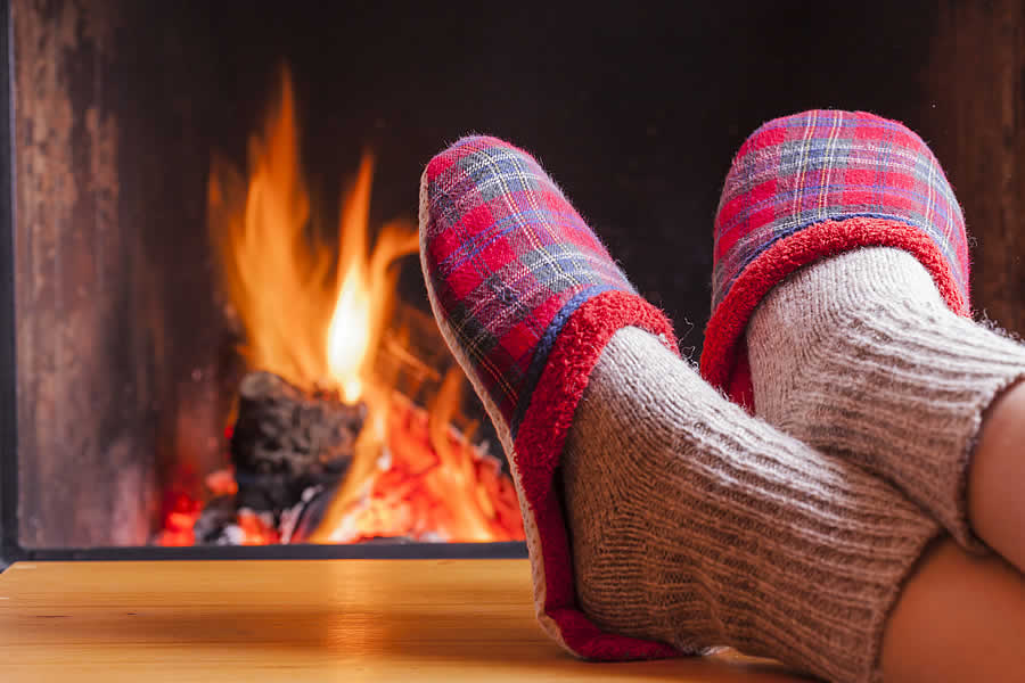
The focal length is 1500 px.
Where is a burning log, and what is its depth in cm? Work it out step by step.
Pixel: (289, 442)
Edge pixels: (236, 505), (333, 394)
Span in pixels = √((333 - 236)² + (505 - 394)²) = 147 px
Real span ≈ 10.5 cm
Distance = focal length · real span / span in pixels = 1500 · 10.5 / 147 = 107.1 cm
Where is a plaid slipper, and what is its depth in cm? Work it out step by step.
Pixel: (530, 337)
Edge pixels: (484, 137), (593, 656)
Span in pixels = √((593 - 484)² + (656 - 137)²) = 530 px
Real span ≈ 24.6 cm
Distance = focal length · real span / span in pixels = 1500 · 24.6 / 530 = 69.6 cm
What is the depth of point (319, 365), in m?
1.090
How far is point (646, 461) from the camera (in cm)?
63.4
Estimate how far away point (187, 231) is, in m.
1.070
